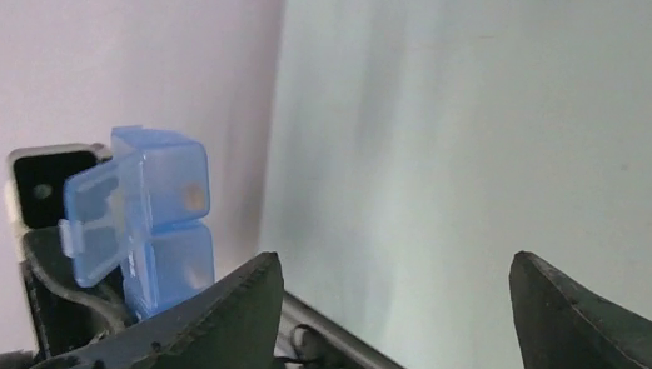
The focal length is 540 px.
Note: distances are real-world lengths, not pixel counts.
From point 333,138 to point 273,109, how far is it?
16.5 cm

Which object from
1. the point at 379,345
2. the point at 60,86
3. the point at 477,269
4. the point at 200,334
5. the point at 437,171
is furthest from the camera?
the point at 60,86

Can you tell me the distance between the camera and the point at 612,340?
0.079 meters

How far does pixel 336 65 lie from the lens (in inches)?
24.96

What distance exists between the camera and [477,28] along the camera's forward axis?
44.8 centimetres

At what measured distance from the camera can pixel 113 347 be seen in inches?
3.54

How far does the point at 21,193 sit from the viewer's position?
0.301 metres

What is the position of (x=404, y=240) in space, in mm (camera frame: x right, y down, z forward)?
(77, 54, 514)

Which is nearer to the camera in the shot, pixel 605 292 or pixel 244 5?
pixel 605 292

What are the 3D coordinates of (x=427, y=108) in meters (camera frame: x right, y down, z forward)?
(0.096, -0.071, 0.497)

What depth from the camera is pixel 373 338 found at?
54.8 centimetres

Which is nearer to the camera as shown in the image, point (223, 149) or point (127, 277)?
point (127, 277)

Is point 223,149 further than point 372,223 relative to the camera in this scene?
Yes

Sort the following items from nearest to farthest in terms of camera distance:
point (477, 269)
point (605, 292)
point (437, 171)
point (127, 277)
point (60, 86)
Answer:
point (127, 277) < point (605, 292) < point (477, 269) < point (437, 171) < point (60, 86)

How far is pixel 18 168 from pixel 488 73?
1.090 ft

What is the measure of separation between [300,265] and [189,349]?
0.600 metres

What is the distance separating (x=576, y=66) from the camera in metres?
0.364

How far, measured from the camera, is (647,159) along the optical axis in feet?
1.039

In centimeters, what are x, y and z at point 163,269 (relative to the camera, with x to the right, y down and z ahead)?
(-5.2, 2.8, 18.4)

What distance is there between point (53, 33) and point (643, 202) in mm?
649

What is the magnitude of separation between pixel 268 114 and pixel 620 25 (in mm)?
553

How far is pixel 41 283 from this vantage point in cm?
26.7
